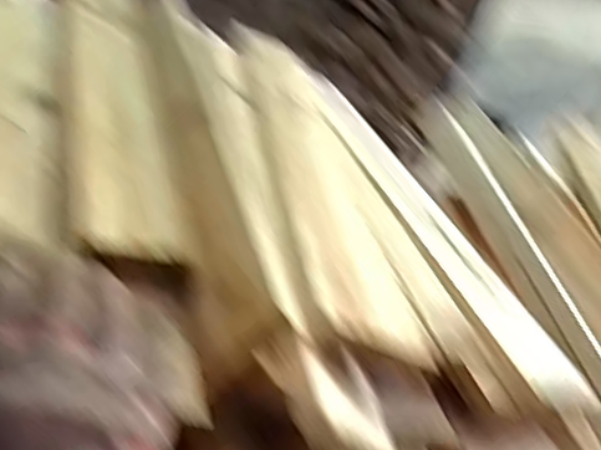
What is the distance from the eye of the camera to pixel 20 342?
277 millimetres

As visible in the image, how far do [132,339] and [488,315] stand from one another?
0.856 ft

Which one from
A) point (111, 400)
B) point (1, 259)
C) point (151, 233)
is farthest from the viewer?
point (151, 233)

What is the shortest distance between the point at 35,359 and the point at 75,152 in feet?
0.715

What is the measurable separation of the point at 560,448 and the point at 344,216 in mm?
192

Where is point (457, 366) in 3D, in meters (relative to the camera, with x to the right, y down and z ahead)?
(0.090, 0.082, 0.436)

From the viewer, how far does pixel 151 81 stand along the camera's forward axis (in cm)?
54.6

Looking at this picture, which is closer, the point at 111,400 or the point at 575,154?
the point at 111,400

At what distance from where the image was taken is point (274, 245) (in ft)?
1.265

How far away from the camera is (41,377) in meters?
0.271

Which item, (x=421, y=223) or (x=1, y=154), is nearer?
(x=1, y=154)

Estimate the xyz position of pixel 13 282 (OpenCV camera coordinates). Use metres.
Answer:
(-0.119, 0.024, 0.297)

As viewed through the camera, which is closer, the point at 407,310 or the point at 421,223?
the point at 407,310

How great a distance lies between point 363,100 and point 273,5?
11.66 inches

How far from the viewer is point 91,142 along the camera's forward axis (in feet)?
1.578

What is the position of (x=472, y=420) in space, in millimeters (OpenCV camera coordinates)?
(99, 114, 433)

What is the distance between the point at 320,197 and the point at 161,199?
0.384ft

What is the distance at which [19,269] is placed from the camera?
1.020ft

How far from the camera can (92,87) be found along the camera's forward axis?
0.538 metres

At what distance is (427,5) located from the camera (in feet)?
5.549

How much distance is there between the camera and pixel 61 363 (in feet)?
0.915

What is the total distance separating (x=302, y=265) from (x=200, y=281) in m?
0.055

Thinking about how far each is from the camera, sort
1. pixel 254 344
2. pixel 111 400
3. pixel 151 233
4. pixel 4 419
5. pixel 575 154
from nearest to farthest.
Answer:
pixel 4 419, pixel 111 400, pixel 254 344, pixel 151 233, pixel 575 154
